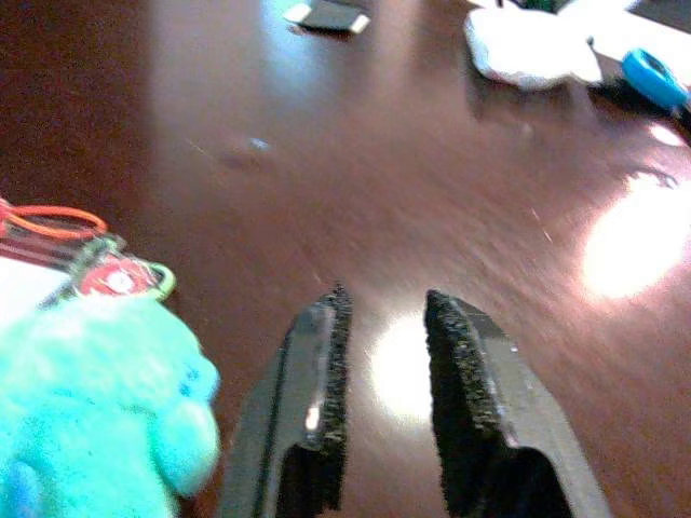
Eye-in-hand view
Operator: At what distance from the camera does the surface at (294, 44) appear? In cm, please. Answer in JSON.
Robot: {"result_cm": 43.9}
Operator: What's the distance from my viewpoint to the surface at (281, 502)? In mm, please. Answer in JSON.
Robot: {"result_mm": 62}
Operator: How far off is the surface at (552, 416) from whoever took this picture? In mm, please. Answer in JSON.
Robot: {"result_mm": 71}
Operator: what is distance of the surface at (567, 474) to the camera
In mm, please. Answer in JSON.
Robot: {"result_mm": 62}
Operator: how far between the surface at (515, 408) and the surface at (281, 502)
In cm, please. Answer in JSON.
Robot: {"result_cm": 3.9}
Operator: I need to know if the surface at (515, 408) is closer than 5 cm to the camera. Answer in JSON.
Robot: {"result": false}
